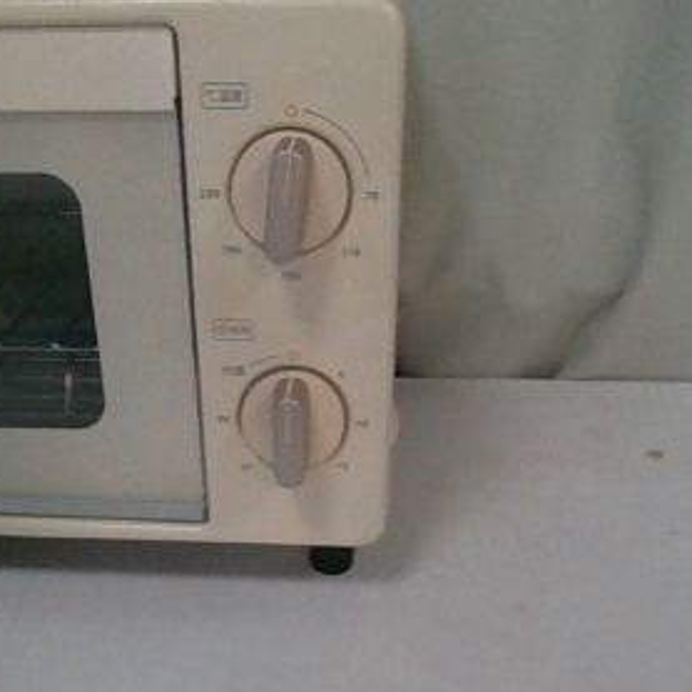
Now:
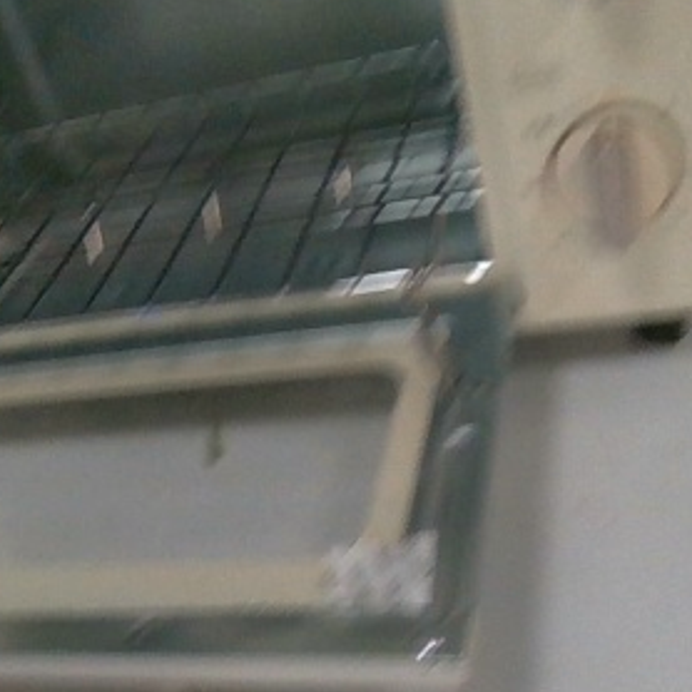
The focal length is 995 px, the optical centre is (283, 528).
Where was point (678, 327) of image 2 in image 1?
[342, 559]
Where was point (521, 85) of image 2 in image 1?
[219, 335]
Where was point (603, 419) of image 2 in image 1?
[267, 633]
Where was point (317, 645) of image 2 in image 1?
out of view
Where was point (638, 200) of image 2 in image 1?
[309, 448]
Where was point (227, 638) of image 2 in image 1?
out of view
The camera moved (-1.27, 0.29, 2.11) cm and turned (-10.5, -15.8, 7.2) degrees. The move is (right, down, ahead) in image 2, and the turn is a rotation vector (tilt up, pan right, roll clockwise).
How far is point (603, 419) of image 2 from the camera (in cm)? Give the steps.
Match in image 1: (267, 633)
Lens distortion: small
With the camera's turn undone = (267, 633) rotated by (10.5, 15.8, -7.2) degrees = (549, 433)
Shift in x = 549 − 603 = -54 px
Pixels from centre = 549 − 283 = 266 px
Depth = (focal length × move right − pixels from centre × move ahead) / shift = (995 × (-1.27) − 266 × 2.11) / (-54) = (-1263.65 − 561.26) / (-54) = -1824.91 / (-54) = 33.8 cm
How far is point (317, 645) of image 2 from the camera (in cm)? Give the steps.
Match in image 1: out of view, so can't triangulate
Estimated depth ≈ 22.9 cm
